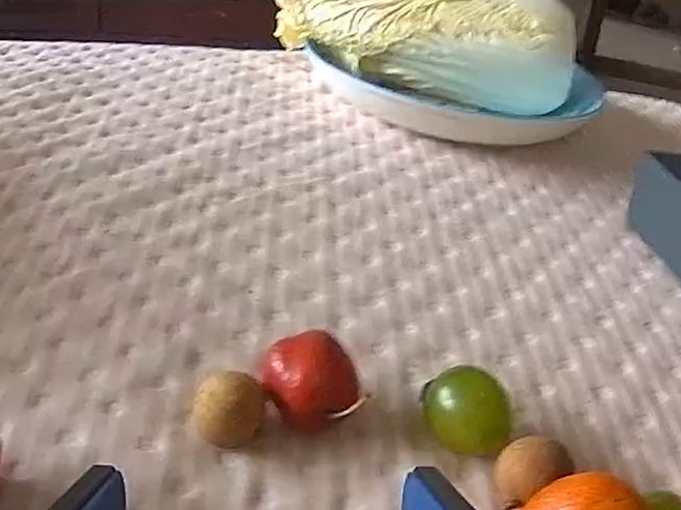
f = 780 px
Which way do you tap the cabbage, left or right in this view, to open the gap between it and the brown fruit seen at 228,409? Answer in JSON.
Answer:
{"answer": "right"}
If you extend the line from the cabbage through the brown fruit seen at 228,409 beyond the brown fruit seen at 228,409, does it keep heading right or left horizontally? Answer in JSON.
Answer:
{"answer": "left"}
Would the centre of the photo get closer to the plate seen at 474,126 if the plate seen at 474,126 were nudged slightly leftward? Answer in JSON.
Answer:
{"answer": "yes"}
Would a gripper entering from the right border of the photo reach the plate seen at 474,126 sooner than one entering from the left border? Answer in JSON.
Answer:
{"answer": "yes"}
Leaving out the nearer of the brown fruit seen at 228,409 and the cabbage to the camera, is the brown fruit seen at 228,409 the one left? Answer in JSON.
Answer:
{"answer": "no"}
